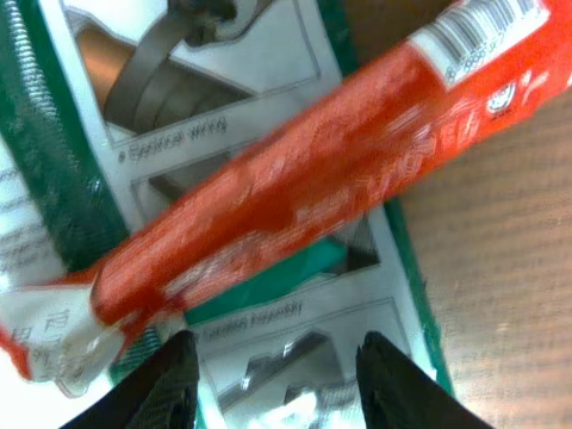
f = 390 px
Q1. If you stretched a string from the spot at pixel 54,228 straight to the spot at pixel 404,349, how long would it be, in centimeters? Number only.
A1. 9.0

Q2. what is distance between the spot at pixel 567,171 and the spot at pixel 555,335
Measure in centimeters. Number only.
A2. 4.4

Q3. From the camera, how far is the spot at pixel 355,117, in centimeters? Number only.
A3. 7.4

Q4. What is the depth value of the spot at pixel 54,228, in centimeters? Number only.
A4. 9.1

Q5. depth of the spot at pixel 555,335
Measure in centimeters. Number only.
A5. 10.4

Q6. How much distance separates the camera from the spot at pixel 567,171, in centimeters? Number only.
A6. 9.7

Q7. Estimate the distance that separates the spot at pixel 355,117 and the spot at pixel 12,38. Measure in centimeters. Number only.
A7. 7.7

